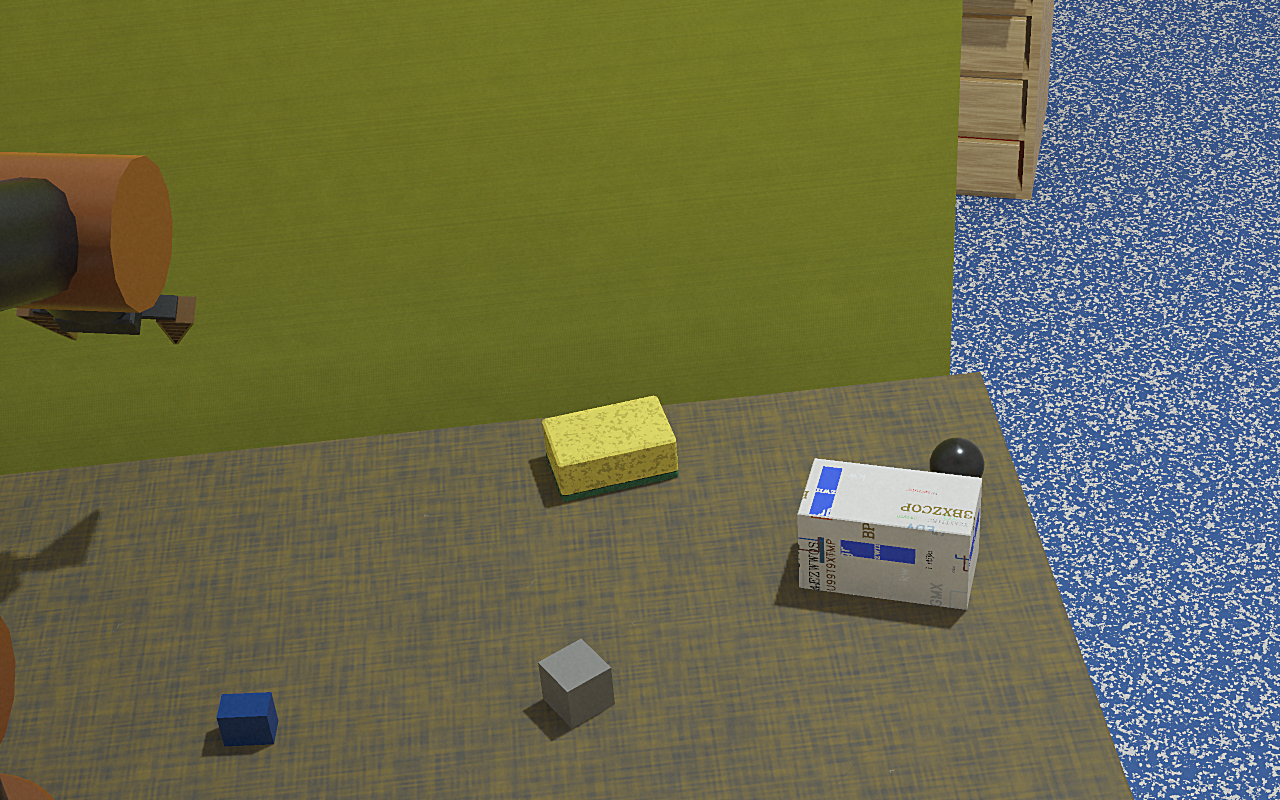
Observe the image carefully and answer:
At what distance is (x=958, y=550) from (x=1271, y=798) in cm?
99.7

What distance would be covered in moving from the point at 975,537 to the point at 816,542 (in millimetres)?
118

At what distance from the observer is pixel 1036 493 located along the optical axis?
2.723 meters

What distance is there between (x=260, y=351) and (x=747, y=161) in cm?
47.2

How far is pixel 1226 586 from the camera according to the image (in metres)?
2.564

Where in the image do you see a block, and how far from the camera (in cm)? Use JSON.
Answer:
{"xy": [247, 719], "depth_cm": 144.6}

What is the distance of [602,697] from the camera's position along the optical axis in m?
1.459

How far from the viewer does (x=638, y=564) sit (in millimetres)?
1584

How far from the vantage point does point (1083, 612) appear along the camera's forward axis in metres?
2.545

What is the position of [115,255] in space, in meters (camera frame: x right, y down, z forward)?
(-0.340, -0.094, 1.335)

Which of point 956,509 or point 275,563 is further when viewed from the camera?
point 275,563

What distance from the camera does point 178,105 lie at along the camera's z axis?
1.705 m

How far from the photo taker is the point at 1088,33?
368.1 cm

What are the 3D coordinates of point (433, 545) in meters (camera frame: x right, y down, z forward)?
(-0.162, 0.114, 1.617)

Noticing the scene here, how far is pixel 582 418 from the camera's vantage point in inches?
65.60

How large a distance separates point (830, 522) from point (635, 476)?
0.676 ft

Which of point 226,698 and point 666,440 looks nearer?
point 226,698

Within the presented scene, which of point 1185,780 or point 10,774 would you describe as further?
point 1185,780
